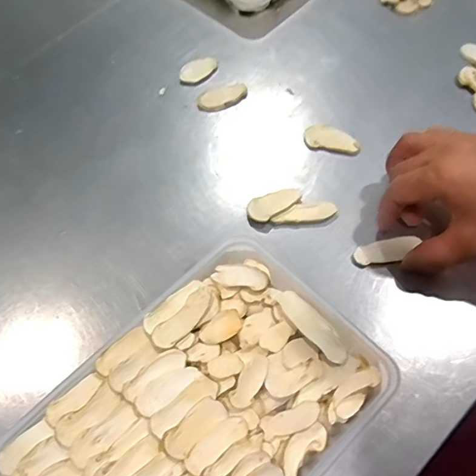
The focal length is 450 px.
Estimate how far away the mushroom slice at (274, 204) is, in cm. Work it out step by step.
Edges: (247, 215), (301, 197)
Actual size ≈ 4.7 cm
Size in the image = √((301 − 247)² + (215 − 197)²) = 57 px
Depth = focal length × actual size ÷ size in the image = 450 × 4.7 ÷ 57 = 37.1 cm
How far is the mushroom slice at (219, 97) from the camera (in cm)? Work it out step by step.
Edges: (197, 104), (247, 91)
Actual size ≈ 4.9 cm
Size in the image = √((247 − 197)² + (104 − 91)²) = 52 px
Depth = focal length × actual size ÷ size in the image = 450 × 4.9 ÷ 52 = 42.4 cm
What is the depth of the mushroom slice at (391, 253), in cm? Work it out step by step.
Edges: (352, 253), (420, 244)
Actual size ≈ 5.4 cm
Size in the image = √((420 − 352)² + (253 − 244)²) = 69 px
Depth = focal length × actual size ÷ size in the image = 450 × 5.4 ÷ 69 = 35.2 cm
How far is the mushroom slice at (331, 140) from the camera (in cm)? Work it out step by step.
Edges: (303, 135), (359, 144)
Actual size ≈ 5.0 cm
Size in the image = √((359 − 303)² + (144 − 135)²) = 57 px
Depth = focal length × actual size ÷ size in the image = 450 × 5.0 ÷ 57 = 39.5 cm
